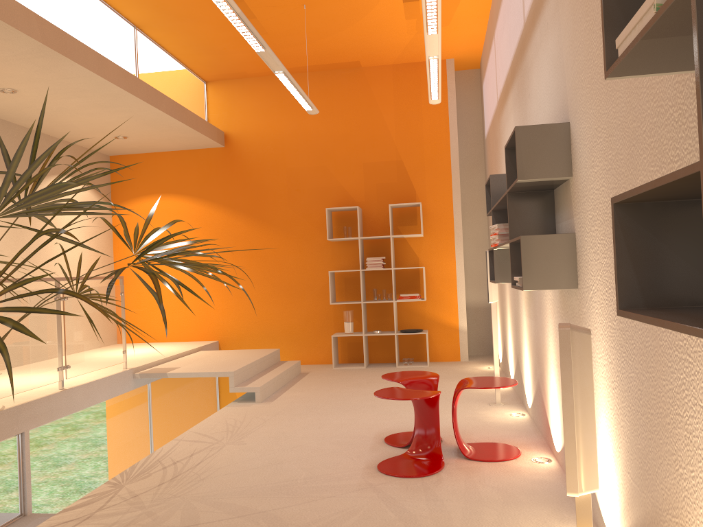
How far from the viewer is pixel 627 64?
1.26 metres

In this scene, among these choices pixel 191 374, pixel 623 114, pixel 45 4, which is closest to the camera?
pixel 623 114

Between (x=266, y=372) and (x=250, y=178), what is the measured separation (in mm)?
2812

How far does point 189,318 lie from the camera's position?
8235mm

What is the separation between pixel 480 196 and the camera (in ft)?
26.8

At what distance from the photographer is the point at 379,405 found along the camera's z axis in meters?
5.38

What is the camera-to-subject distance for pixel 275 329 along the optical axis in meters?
8.06

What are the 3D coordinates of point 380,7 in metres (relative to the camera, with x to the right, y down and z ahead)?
(0.29, -2.59, 6.15)

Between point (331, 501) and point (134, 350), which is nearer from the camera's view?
point (331, 501)

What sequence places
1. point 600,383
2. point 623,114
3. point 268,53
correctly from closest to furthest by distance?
point 623,114, point 600,383, point 268,53

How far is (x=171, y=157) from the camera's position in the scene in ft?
27.2

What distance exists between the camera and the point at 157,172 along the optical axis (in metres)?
8.32

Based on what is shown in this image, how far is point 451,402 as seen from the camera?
5.36 metres

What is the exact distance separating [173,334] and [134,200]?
192cm

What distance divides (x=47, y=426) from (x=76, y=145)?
422 cm

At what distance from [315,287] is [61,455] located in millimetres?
3852

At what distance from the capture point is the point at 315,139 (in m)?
8.00

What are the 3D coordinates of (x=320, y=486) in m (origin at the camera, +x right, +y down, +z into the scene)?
(-0.17, 1.24, 3.39)

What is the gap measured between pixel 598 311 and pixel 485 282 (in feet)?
18.7

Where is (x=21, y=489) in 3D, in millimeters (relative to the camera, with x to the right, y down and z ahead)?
(-2351, 1612, 4338)

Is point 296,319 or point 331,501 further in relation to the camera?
point 296,319

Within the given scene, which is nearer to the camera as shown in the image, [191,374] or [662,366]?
[662,366]

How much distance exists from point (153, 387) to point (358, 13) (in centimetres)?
444
